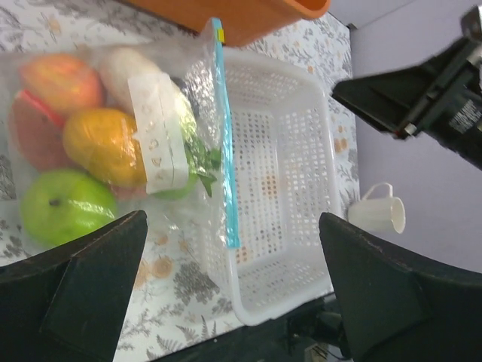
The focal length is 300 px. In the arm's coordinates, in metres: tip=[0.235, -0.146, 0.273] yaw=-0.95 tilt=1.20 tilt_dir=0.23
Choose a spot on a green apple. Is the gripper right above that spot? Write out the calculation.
Green apple: at (65, 204)
Where the gripper would land: (75, 225)
Offset right in the image: about -0.034 m
Offset up in the image: about 0.016 m
Image right, in the arm's axes = (cos(yaw), sin(yaw)) = (cos(-0.95), sin(-0.95)) = (0.582, -0.813)
Image up, in the arm's axes = (-sin(yaw), cos(yaw)) = (0.813, 0.582)
Move = offset right * image right + offset up * image up = -0.034 * (0.582, -0.813) + 0.016 * (0.813, 0.582) = (-0.007, 0.037) m
New position = tip + move = (0.235, -0.146) + (-0.007, 0.037) = (0.228, -0.109) m
Distance to move = sqrt((-0.007)^2 + 0.037^2) = 0.038 m
Lined up (within 0.02 m)? 0.038 >= 0.02, so no
